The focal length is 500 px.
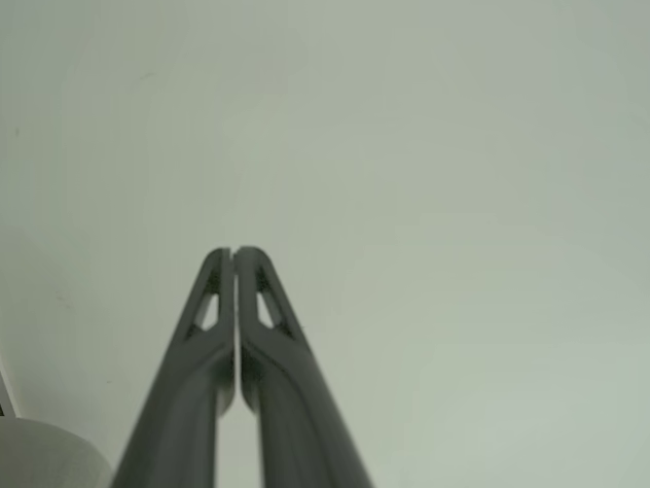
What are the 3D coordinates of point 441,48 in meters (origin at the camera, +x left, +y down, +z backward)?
(-0.138, -0.235, -0.628)

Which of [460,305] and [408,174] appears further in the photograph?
[460,305]

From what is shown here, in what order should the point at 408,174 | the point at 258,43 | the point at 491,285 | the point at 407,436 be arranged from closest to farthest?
the point at 258,43, the point at 408,174, the point at 491,285, the point at 407,436

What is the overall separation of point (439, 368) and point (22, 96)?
783 millimetres

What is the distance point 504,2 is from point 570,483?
3.219 ft

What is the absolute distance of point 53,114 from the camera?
59.1 centimetres

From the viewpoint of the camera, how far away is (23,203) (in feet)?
2.127

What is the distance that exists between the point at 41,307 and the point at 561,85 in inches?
31.82

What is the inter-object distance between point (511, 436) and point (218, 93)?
84.8 cm

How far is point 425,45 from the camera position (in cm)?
62.4

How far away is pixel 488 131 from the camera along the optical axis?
696 millimetres

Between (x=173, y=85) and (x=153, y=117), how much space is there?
1.97 inches

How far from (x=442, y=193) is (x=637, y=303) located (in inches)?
15.44

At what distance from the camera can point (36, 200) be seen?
2.132 ft

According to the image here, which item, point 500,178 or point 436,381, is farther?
point 436,381

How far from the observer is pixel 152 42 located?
0.566 meters

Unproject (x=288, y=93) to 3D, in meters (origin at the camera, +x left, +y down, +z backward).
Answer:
(0.045, -0.190, -0.628)

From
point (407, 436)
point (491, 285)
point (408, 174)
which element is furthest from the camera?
point (407, 436)

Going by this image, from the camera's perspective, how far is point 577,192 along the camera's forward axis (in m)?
0.764

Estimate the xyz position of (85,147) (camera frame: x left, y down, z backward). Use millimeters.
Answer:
(316, -129, -620)

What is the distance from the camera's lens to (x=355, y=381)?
918 mm

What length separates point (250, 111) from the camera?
2.070 feet

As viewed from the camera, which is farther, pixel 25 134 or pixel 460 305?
pixel 460 305
